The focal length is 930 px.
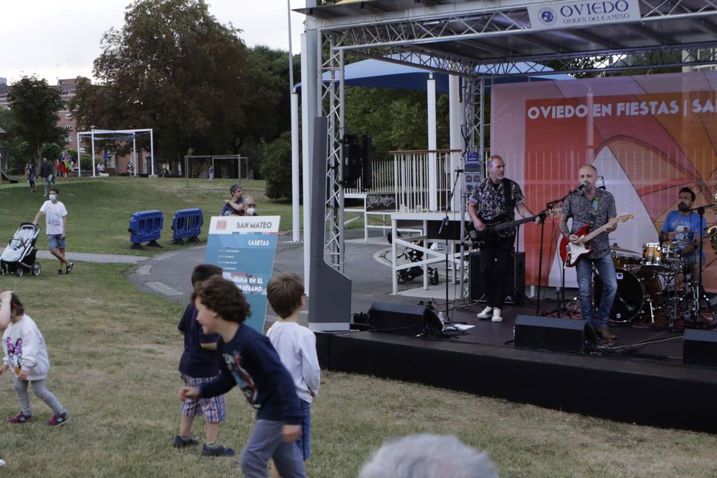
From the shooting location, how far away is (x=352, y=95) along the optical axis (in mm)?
34329

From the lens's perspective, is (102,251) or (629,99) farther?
(102,251)

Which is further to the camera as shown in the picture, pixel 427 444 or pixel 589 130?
pixel 589 130

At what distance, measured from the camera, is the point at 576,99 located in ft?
47.3

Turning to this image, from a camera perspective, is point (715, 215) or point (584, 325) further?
point (715, 215)

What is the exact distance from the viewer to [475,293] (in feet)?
43.9

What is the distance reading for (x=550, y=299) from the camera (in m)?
13.8

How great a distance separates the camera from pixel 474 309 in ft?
41.6

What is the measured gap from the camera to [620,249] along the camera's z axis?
1295 cm

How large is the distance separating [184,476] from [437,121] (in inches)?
798

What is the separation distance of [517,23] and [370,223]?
1789 centimetres

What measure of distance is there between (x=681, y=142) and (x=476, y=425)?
7.10m

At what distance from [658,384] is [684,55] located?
347 inches

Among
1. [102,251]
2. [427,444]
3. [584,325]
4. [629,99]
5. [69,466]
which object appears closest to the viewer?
[427,444]

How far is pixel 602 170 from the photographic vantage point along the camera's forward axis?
1421 cm

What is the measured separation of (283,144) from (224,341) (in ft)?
112

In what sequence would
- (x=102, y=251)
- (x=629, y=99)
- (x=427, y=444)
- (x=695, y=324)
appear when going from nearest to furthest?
1. (x=427, y=444)
2. (x=695, y=324)
3. (x=629, y=99)
4. (x=102, y=251)

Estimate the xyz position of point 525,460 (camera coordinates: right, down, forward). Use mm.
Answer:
(1247, 1672, 7288)

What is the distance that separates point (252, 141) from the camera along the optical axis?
6972 centimetres

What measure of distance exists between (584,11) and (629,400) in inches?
154

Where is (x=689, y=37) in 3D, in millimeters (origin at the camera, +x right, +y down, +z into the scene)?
(4408, -2713, 13093)

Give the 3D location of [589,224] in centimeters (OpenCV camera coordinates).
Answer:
(246, -16, 1040)

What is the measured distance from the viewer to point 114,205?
1401 inches
